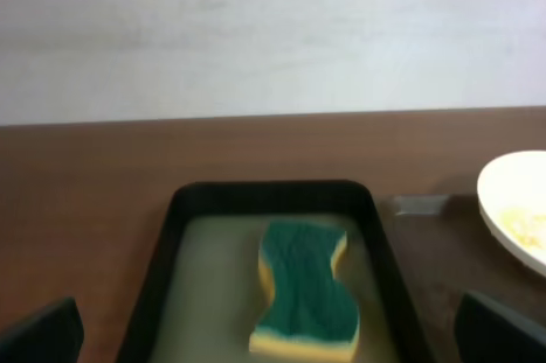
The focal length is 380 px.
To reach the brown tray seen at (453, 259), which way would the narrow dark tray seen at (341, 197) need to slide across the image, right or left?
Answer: Right.
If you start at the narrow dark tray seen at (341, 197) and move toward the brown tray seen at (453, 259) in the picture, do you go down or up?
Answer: Down.
